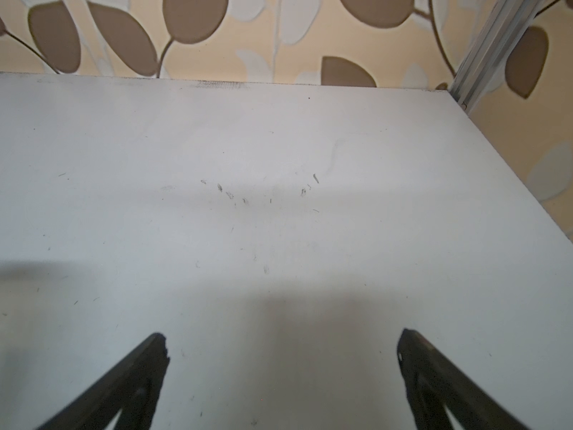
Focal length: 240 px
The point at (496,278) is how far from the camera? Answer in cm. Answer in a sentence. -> The picture puts the point at (496,278) at a depth of 21 cm.
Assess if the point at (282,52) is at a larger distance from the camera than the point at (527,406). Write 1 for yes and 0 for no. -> 1
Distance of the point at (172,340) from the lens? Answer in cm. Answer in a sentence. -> Measured from the camera, the point at (172,340) is 16 cm away.
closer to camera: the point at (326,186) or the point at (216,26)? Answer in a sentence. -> Of the point at (326,186) and the point at (216,26), the shallower in depth is the point at (326,186).
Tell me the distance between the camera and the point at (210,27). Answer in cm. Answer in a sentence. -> From the lens, the point at (210,27) is about 36 cm away.
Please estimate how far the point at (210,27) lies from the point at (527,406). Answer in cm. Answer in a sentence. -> The point at (210,27) and the point at (527,406) sit about 50 cm from each other.
